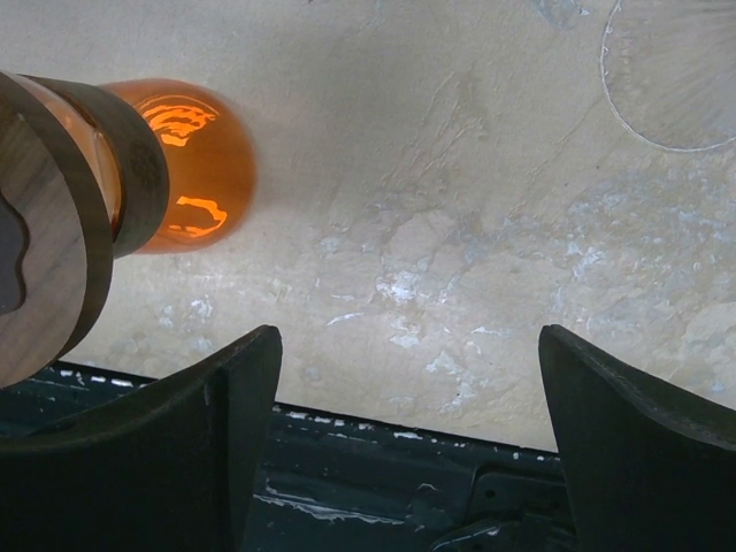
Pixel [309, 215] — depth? approximately 28.2 centimeters
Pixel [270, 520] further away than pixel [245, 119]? yep
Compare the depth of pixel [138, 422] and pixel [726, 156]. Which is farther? pixel [726, 156]
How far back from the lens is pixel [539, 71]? approximately 24.6 centimeters
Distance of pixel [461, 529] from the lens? approximately 30.9 centimeters
